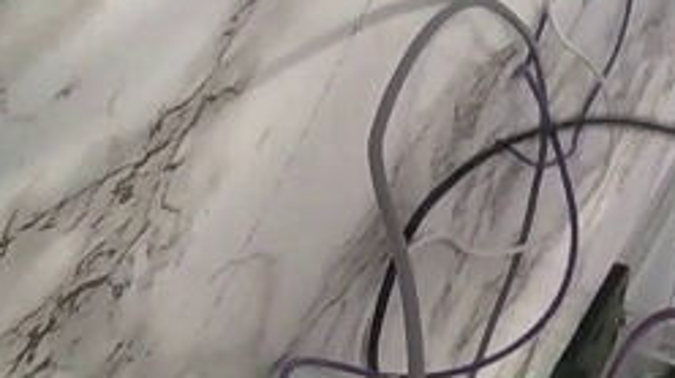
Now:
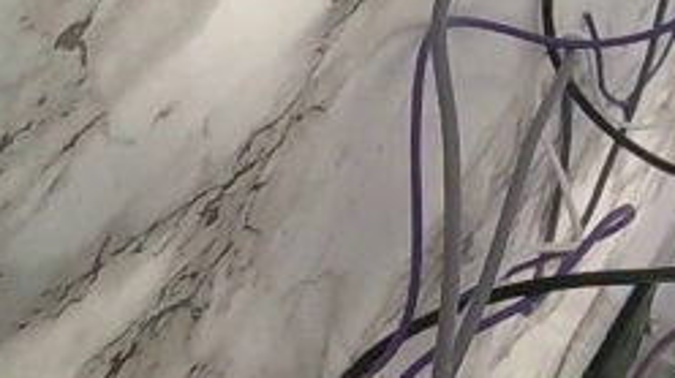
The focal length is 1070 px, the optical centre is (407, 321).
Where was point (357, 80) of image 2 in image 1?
[273, 63]
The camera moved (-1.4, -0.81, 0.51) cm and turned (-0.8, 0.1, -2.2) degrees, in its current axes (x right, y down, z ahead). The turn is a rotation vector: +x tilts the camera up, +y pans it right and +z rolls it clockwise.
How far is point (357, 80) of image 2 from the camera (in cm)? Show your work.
In image 1: (273, 63)
Lens distortion: small
Without the rotation = (273, 63) rotated by (0.8, -0.1, 2.2) degrees = (281, 42)
Parallax in x = 281 - 357 = -76 px
Pixels from centre = 281 - 407 = -126 px
Depth = (focal length * move right - pixels from centre * move ahead) / parallax = (1070 * (-1.4) - (-126) * 0.51) / (-76) = (-1498 - (-64.26)) / (-76) = -1433.74 / (-76) = 18.9 cm
